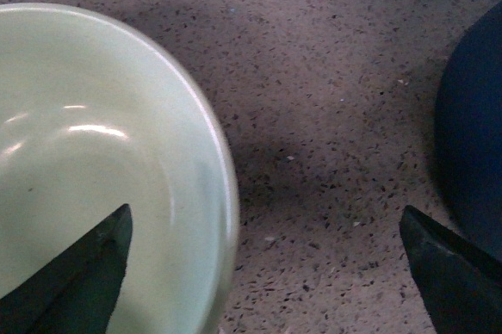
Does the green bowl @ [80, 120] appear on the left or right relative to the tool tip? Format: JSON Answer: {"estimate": "left"}
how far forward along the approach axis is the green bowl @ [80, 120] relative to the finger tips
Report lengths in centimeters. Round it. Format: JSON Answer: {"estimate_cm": 5}
